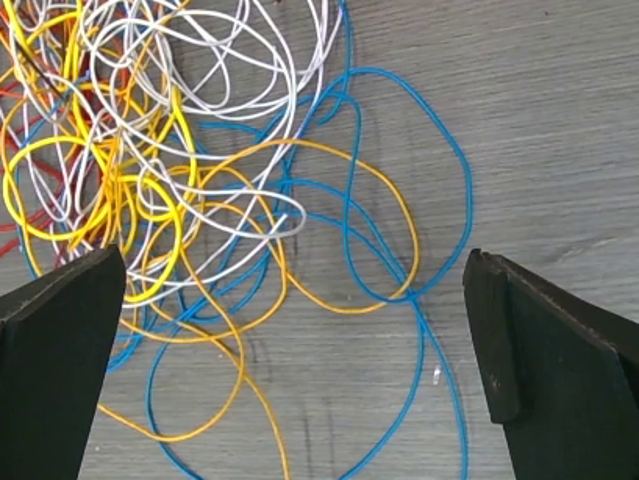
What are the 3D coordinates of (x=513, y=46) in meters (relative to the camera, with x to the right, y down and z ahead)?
(0.091, -0.091, 0.281)

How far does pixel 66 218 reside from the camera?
32.6 centimetres

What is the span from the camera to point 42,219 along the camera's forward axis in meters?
0.358

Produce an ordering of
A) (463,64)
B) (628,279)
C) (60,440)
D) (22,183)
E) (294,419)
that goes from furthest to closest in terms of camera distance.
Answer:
(22,183)
(294,419)
(463,64)
(628,279)
(60,440)

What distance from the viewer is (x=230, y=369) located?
12.64 inches

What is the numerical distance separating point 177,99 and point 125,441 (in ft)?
0.615

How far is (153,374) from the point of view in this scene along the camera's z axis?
0.334 m

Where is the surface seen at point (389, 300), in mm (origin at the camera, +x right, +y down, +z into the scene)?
(33, 28, 290)

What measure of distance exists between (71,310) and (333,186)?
199 millimetres

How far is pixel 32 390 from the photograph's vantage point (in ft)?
0.334

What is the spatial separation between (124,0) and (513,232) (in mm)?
229

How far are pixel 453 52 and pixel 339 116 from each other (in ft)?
0.207

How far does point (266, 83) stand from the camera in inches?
12.44

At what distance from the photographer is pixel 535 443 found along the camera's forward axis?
0.115 m

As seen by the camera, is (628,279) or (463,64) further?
(463,64)

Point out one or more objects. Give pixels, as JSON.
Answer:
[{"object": "cables", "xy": [319, 225]}]

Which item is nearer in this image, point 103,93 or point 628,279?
point 628,279

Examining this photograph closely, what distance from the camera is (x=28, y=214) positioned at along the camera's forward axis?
361 mm
